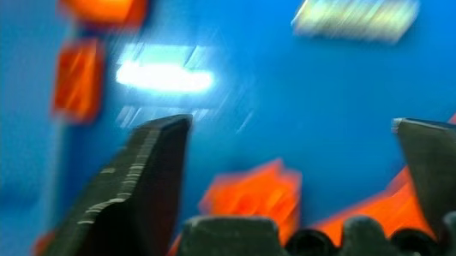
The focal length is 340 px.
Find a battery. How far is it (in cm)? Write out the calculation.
Location: (364, 16)
Endpoints: (296, 12), (414, 19)
Span in pixels = sqrt((414 - 296)^2 + (19 - 12)^2) = 118 px
Actual span ≈ 5.3 cm
Depth = focal length * actual span / span in pixels = 340 * 5.3 / 118 = 15.3 cm
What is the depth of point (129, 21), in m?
0.138
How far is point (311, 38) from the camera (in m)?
0.147
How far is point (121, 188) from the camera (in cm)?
6.1
